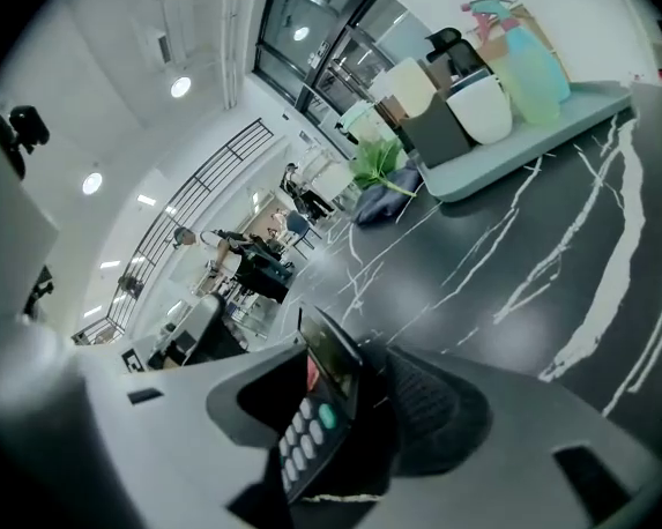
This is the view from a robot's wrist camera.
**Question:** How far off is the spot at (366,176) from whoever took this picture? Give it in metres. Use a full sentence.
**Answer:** The camera is separated from the spot at (366,176) by 0.361 metres.

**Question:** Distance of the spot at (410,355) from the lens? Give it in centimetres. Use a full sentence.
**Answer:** From the lens, the spot at (410,355) is about 7.3 centimetres away.

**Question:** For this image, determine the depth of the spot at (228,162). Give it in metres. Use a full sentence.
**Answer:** The depth of the spot at (228,162) is 3.910 metres.

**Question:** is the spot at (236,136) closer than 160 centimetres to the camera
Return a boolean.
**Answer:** False

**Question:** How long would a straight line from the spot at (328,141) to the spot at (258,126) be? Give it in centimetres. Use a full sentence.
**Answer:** Going straight from the spot at (328,141) to the spot at (258,126) covers 213.6 centimetres.

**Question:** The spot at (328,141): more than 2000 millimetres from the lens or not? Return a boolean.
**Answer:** True

